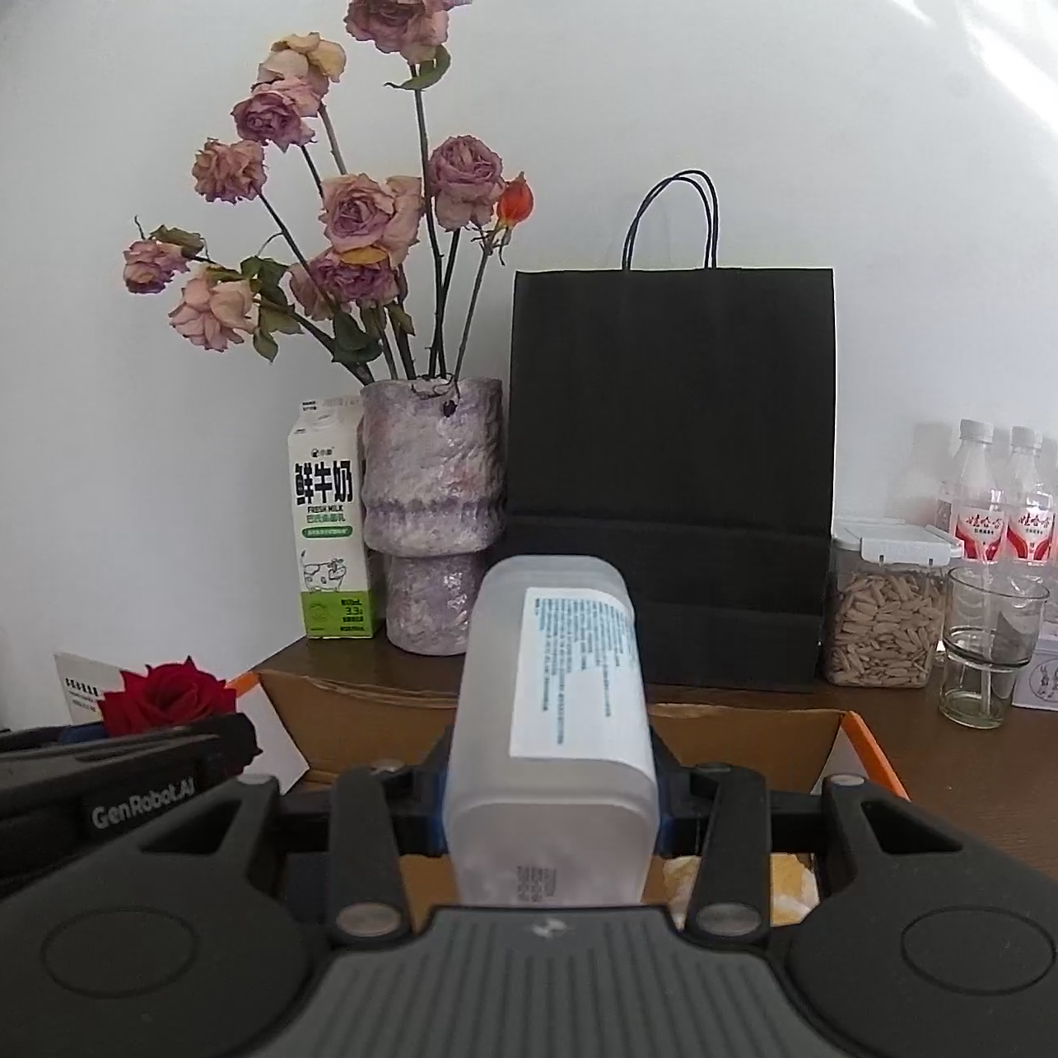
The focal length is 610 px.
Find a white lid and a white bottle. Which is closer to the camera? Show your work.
White lid: pixel (881, 540), depth ≈ 41.5 cm
White bottle: pixel (552, 804), depth ≈ 8.8 cm
Depths: 8.8 < 41.5
Answer: white bottle
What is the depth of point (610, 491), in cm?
46.9
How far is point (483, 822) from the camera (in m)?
0.089
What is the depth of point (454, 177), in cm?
35.0
